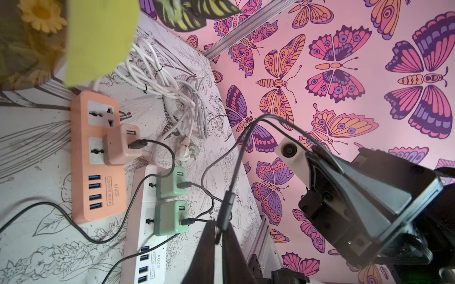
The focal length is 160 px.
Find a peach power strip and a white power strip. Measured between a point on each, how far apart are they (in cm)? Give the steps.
Peach power strip: at (98, 187), depth ≈ 19.6 cm
White power strip: at (144, 268), depth ≈ 21.3 cm
Difference across the image ≈ 11.7 cm
Depth difference = 21.3 - 19.6 = 1.7 cm
Straight-line distance = √(difference across the image² + depth difference²) = √(11.7² + 1.7²) = 11.8 cm
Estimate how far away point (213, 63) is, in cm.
76.1
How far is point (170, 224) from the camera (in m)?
0.220
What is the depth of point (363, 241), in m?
0.146
